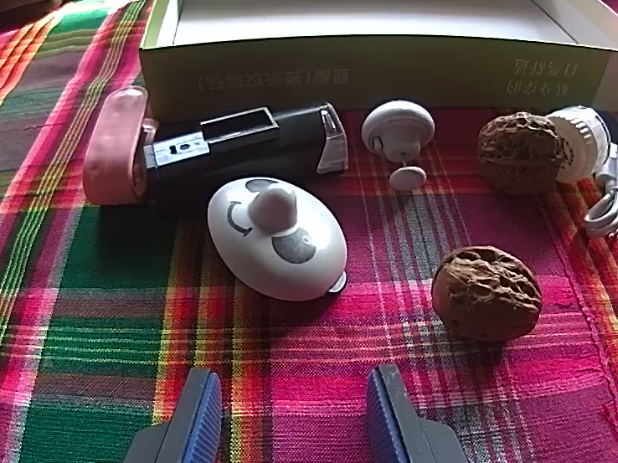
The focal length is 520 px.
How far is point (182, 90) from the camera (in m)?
0.19
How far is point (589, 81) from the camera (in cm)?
20.0
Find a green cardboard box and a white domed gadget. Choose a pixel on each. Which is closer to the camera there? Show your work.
Green cardboard box: pixel (234, 5), depth ≈ 28.4 cm
White domed gadget: pixel (276, 236), depth ≈ 13.7 cm
Compare the depths: 13.7 < 28.4
Answer: white domed gadget
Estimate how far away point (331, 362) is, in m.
0.13
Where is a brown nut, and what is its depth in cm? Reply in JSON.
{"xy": [486, 292], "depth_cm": 12.0}
